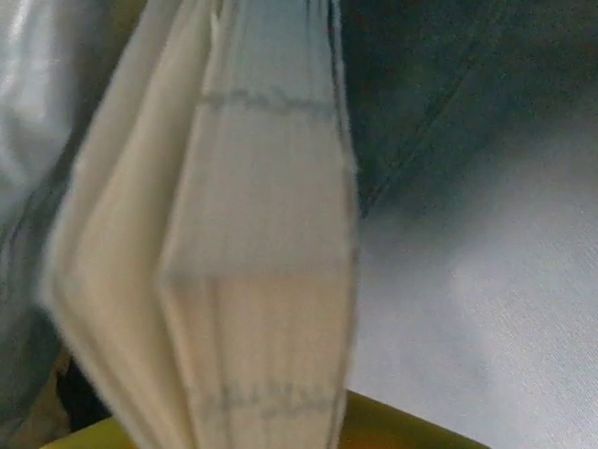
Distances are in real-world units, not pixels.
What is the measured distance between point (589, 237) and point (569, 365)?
1.34 inches

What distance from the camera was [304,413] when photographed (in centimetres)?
5.4

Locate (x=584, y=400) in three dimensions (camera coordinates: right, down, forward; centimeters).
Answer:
(7.1, 4.4, 13.6)

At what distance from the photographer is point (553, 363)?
5.49 inches

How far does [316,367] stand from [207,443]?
0.013 m

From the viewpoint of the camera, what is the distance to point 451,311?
0.160 m

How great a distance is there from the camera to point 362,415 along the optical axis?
0.076 metres

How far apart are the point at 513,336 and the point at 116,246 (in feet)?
0.402

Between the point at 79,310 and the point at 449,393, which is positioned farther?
the point at 449,393

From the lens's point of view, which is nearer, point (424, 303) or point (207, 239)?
point (207, 239)

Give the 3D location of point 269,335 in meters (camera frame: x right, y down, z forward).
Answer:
(-0.003, 0.011, 0.053)

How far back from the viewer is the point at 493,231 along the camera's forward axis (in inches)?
5.70

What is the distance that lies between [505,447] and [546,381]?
27mm

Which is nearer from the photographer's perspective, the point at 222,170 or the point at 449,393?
the point at 222,170

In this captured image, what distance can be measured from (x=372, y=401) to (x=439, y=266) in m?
0.086

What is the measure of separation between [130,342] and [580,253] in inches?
4.44

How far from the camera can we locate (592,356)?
13.3cm

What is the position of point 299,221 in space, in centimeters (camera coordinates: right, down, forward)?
(0.0, 0.0, 5.7)

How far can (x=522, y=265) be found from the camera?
0.460ft

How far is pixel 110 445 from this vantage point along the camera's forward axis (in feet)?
0.218

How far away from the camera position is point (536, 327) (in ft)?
0.462
